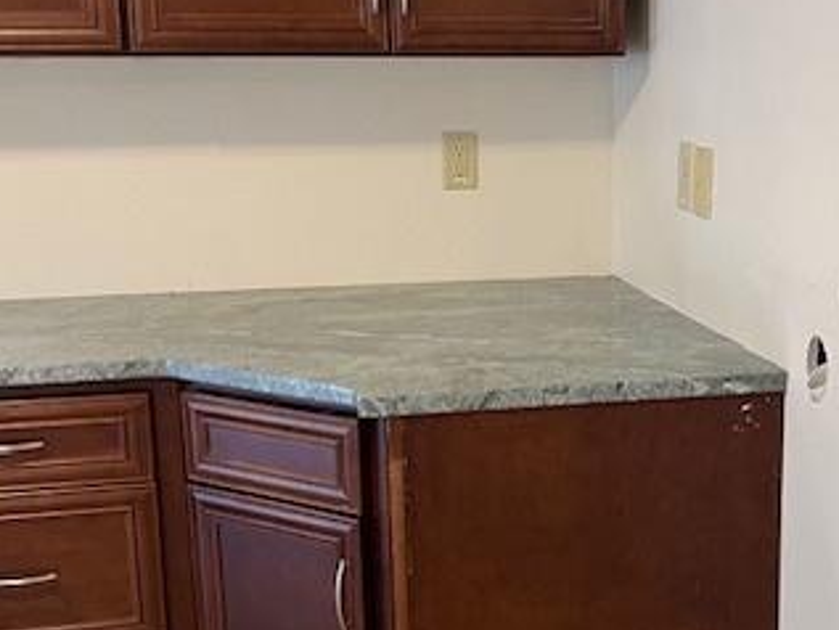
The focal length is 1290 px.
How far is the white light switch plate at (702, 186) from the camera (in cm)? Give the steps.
Endpoints: (703, 145), (703, 218)
Actual span ~ 12.4 cm
Apparent span = 218 - 145 = 73 px
Distance from the camera = focal length * actual span / apparent span = 1290 * 12.4 / 73 = 219.1 cm
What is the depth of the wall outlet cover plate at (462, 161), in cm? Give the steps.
Endpoints: (460, 130), (460, 191)
Actual span ~ 12.6 cm
Apparent span = 191 - 130 = 61 px
Distance from the camera = focal length * actual span / apparent span = 1290 * 12.6 / 61 = 266.5 cm
